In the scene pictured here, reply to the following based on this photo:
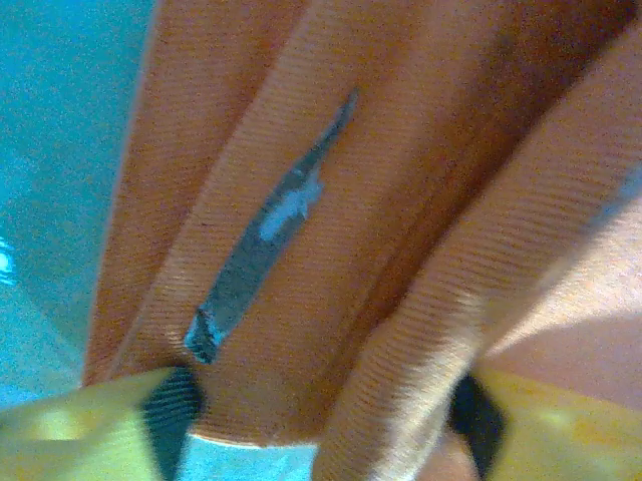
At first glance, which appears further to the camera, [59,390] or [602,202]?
[59,390]

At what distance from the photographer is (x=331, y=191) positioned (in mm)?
85

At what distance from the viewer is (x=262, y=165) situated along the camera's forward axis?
0.083 m

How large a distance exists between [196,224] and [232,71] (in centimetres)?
3.3

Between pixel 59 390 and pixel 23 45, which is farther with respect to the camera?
pixel 59 390

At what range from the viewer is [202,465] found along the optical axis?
0.114m

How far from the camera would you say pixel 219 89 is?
82mm

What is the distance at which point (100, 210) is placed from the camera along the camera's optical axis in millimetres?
83

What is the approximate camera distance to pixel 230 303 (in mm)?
89

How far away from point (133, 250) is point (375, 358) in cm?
5.8

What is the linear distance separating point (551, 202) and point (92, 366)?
0.337 ft

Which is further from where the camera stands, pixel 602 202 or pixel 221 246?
pixel 221 246

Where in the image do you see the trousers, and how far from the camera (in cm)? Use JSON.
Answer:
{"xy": [331, 221], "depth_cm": 8.6}

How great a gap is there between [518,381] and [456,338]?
0.059 feet

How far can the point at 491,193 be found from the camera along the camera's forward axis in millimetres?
75

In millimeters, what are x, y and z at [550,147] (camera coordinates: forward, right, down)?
(70, 41, -16)

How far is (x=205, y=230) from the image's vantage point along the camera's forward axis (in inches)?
3.38

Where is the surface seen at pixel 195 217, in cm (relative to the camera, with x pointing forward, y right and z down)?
(8.5, -2.7, -0.5)
